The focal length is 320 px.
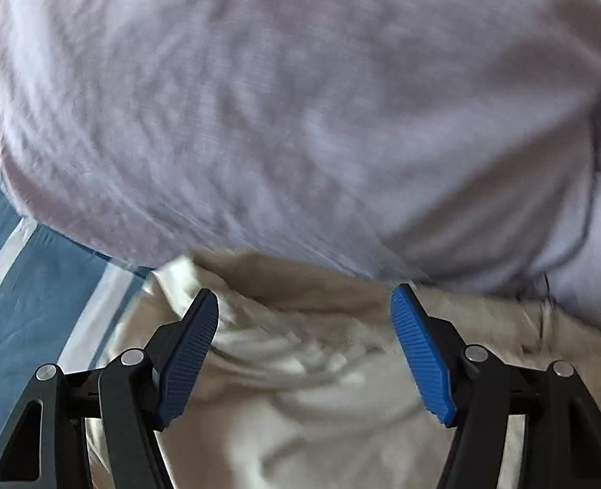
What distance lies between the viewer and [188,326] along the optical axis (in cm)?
9.4

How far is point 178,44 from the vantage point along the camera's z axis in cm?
14.8

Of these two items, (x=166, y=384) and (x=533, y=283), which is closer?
(x=166, y=384)

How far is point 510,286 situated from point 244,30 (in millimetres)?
305

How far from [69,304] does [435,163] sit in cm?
30.1

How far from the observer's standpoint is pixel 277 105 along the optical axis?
0.166m

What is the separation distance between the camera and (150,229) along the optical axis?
0.234 metres

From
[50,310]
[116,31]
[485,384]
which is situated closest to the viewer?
[485,384]

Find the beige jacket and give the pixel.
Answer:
(307, 418)

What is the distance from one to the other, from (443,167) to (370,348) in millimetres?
115

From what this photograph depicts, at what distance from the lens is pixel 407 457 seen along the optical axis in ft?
0.442

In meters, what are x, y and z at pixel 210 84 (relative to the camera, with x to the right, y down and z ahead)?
(-0.052, -0.089, 0.161)

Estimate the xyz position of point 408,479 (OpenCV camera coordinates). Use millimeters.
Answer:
(54, 124, 127)

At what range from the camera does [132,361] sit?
0.074 m

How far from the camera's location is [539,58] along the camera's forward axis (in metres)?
0.139

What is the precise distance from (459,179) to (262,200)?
12.4cm

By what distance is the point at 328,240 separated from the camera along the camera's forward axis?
8.56 inches

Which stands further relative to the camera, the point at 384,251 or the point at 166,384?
the point at 384,251
